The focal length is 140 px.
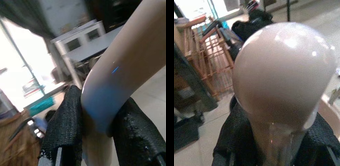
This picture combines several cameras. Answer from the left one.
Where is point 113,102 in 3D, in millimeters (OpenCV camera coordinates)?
(14, 9, 65)

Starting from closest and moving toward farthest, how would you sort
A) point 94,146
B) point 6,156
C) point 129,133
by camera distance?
point 129,133, point 94,146, point 6,156

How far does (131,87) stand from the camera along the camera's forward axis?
6.3cm

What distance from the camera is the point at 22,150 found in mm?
907

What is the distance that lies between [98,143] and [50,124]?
0.034m

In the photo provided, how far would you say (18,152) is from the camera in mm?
897

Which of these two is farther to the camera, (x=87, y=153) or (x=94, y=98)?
(x=87, y=153)

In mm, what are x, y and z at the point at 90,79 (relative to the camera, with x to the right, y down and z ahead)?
(4, -2, 69)

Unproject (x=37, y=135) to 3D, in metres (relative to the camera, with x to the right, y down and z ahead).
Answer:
(-0.345, 0.397, 1.072)

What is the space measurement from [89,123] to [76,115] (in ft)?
0.043

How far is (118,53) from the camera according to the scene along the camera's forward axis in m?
0.061

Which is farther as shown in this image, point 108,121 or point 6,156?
point 6,156

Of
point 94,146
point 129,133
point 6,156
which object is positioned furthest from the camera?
point 6,156

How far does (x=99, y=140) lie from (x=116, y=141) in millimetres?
15

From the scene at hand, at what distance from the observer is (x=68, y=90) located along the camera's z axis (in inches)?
3.42

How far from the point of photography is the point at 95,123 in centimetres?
7.3

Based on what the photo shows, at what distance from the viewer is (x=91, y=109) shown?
0.070 metres

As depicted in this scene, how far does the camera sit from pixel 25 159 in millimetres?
860

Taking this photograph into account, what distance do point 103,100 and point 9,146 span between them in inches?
45.03

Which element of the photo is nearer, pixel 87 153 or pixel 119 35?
pixel 119 35

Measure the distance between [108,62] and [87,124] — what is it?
3.5 cm

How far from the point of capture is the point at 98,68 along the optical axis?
0.215 feet
